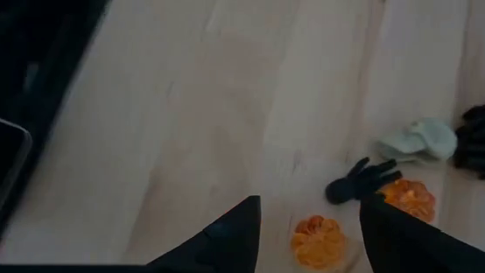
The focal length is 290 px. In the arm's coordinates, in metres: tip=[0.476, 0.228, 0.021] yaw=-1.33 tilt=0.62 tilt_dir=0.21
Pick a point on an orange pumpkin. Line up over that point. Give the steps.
Orange pumpkin: at (319, 242)
Where the gripper would land: (301, 212)
Error right in the image ~ 0.007 m
Error up in the image ~ -0.013 m
Image right, in the arm's axes = (cos(yaw), sin(yaw)) = (cos(-1.33), sin(-1.33)) = (0.238, -0.971)
Image up, in the arm's axes = (-sin(yaw), cos(yaw)) = (0.971, 0.238)
Move = error right * image right + error up * image up = 0.007 * (0.238, -0.971) + (-0.013) * (0.971, 0.238) = (-0.011, -0.010) m
Target = tip + move = (0.476, 0.228) + (-0.011, -0.010) = (0.465, 0.218) m
Distance to move = sqrt((-0.011)**2 + (-0.010)**2) = 0.015 m
Lined up before the move (within 0.02 m)? 0.015 < 0.02, so yes
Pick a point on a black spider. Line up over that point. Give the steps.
Black spider: at (361, 182)
Where the gripper would land: (301, 212)
Error right in the image ~ 0.027 m
Error up in the image ~ 0.013 m
Image right, in the arm's axes = (cos(yaw), sin(yaw)) = (cos(-1.33), sin(-1.33)) = (0.238, -0.971)
Image up, in the arm's axes = (-sin(yaw), cos(yaw)) = (0.971, 0.238)
Move = error right * image right + error up * image up = 0.027 * (0.238, -0.971) + 0.013 * (0.971, 0.238) = (0.019, -0.023) m
Target = tip + move = (0.476, 0.228) + (0.019, -0.023) = (0.495, 0.205) m
Distance to move = sqrt(0.019**2 + (-0.023)**2) = 0.030 m
Lined up before the move (within 0.02 m)? 0.030 >= 0.02, so no
